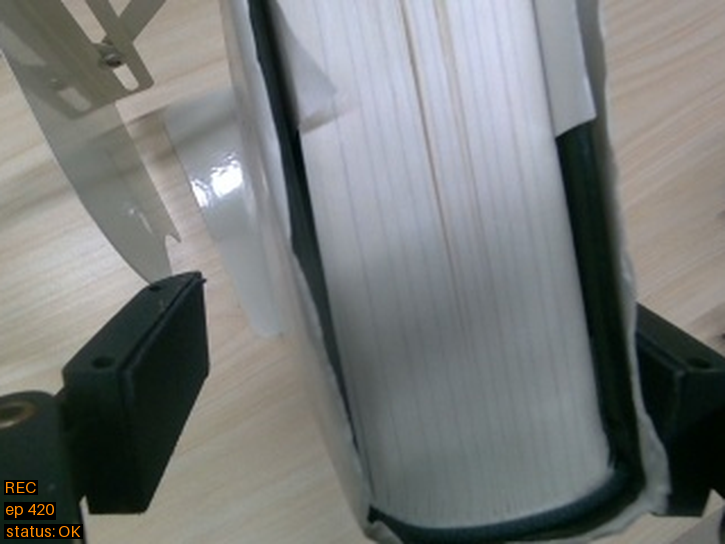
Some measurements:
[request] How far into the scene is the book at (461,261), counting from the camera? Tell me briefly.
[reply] Roughly 7.0 cm.
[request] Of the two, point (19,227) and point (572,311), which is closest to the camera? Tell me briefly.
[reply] Looks like point (572,311).
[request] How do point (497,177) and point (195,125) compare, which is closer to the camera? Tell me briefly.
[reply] Should be point (497,177).
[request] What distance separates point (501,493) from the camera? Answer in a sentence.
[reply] Its depth is about 7.2 cm.
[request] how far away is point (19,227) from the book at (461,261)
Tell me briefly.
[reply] Close to 25.4 cm.
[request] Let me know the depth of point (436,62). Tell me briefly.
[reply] Looks like 6.8 cm.
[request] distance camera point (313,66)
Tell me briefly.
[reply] Maybe 6.7 cm.
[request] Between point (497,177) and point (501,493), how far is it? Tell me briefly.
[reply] Best guess: 4.5 cm.
